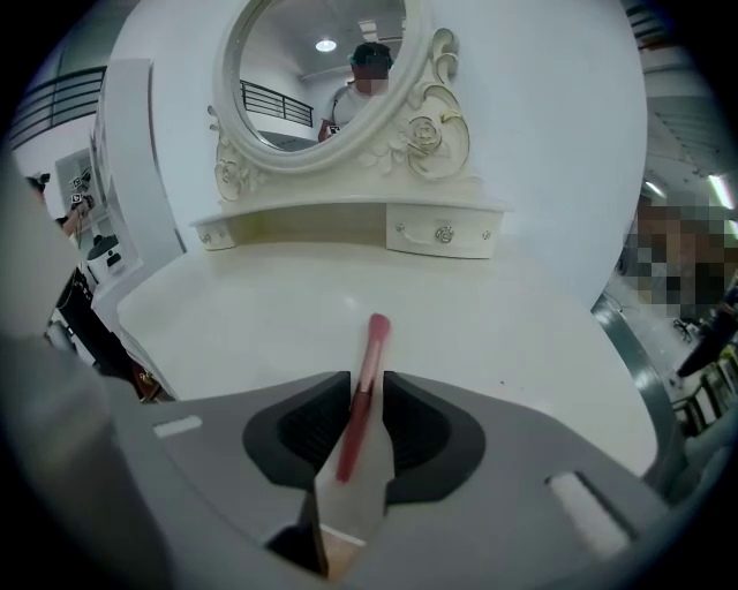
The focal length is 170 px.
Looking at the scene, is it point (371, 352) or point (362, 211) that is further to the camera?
point (362, 211)

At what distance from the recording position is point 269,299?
0.669 ft

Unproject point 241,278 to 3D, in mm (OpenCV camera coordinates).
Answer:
(-211, -23, 251)

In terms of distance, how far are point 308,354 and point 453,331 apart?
130 mm

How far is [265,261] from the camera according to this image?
11.55 inches

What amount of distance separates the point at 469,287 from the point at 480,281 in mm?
23

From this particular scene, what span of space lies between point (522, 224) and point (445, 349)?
14.26 inches

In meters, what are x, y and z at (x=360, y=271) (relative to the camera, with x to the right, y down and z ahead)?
(-0.012, -0.029, 0.239)

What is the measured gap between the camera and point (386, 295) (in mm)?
194

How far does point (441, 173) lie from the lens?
10.97 inches

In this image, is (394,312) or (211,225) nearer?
(394,312)

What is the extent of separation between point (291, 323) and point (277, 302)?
4.6 centimetres

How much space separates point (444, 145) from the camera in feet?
0.807

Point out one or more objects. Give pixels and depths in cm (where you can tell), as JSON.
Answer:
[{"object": "thin pink stick", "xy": [376, 341], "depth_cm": 13.3}, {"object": "oval mirror", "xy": [318, 69]}]

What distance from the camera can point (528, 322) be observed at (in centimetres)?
14.2

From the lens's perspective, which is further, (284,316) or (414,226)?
(414,226)

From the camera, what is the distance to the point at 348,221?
0.371 meters

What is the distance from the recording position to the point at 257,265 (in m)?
0.282
